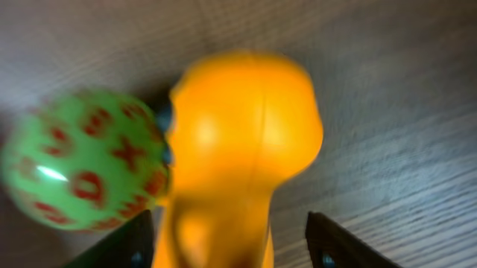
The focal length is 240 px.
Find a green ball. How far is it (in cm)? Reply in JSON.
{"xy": [86, 172], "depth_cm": 8.3}
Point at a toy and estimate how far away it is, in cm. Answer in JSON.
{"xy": [246, 135], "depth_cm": 8.4}
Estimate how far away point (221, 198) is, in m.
0.09
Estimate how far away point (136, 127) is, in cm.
9.6
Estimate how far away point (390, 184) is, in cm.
15.3
